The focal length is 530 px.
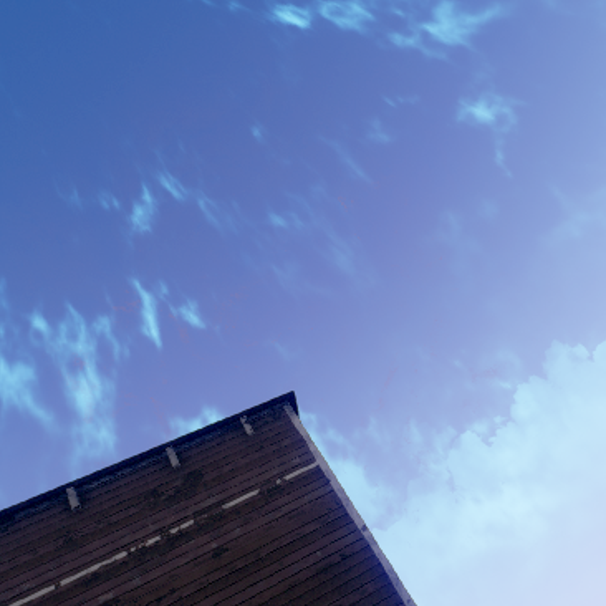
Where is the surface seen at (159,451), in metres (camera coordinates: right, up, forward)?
(-3.19, -3.46, 12.19)

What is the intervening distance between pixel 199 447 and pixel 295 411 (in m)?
2.52

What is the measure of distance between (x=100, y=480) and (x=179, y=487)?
1805mm

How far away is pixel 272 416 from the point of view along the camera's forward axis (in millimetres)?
12827

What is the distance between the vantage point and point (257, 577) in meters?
9.58

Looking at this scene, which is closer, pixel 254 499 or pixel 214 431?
pixel 254 499

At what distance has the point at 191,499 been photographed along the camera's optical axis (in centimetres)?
1123

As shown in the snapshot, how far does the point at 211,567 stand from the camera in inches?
389

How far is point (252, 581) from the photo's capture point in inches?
374

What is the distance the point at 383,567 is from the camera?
367 inches

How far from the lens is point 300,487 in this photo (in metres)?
11.1

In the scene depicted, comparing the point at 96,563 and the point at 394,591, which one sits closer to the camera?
the point at 394,591

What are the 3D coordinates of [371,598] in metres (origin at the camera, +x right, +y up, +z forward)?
(1.24, -5.45, 8.90)

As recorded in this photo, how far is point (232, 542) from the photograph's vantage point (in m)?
10.3

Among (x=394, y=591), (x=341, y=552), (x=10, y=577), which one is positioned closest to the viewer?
(x=394, y=591)

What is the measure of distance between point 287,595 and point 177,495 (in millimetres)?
3404

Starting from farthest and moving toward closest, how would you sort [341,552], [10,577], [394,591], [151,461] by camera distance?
[151,461] → [10,577] → [341,552] → [394,591]

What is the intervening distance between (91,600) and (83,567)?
76cm

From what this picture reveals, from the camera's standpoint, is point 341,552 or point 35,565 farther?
point 35,565

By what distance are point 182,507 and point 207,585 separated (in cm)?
190

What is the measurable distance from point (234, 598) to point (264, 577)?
640 mm

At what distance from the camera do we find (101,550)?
415 inches

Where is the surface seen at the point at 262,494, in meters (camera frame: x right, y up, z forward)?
(-0.85, -4.16, 11.06)
